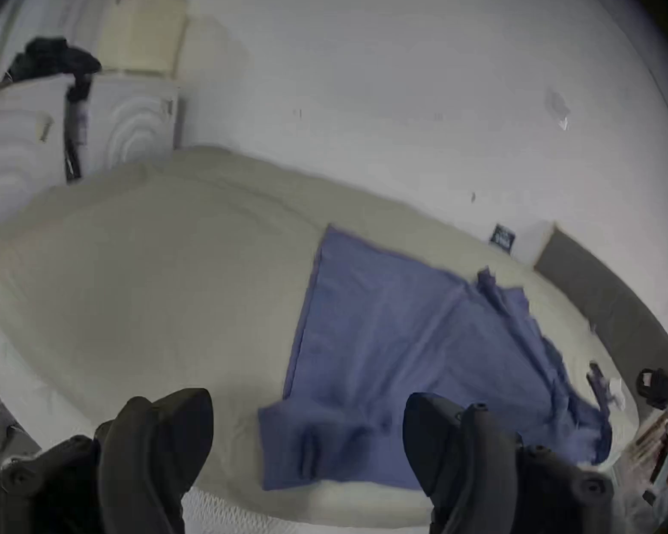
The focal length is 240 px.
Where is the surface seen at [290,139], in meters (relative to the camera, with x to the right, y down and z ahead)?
(-0.196, -0.623, 1.074)

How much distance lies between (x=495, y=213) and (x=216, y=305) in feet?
4.720

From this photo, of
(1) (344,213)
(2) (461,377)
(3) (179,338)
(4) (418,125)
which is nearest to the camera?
(3) (179,338)

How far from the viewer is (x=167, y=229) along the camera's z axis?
339 millimetres

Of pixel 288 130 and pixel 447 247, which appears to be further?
pixel 288 130

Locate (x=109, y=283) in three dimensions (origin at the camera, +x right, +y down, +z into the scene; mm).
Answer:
(-277, 14, 214)

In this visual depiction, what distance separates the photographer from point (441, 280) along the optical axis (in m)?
0.473

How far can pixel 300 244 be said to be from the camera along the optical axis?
16.75 inches

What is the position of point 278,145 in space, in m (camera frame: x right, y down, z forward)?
(-0.258, -0.604, 1.088)

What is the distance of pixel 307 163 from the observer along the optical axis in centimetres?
112.8

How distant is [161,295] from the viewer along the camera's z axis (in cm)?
23.4

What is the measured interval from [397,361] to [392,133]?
1084mm

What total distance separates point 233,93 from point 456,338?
133.5 cm

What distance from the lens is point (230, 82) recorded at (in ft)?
3.002

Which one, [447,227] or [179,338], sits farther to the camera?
[447,227]

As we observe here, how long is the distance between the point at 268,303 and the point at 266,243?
14.4cm

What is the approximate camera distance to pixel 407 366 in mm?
273

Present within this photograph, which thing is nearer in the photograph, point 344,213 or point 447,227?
point 344,213

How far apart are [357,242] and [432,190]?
2.880ft

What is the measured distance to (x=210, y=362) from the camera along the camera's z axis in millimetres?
197

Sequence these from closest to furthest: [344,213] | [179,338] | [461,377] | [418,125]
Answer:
[179,338]
[461,377]
[344,213]
[418,125]

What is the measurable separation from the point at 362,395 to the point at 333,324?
96 millimetres

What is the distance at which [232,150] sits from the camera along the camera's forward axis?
42.94 inches
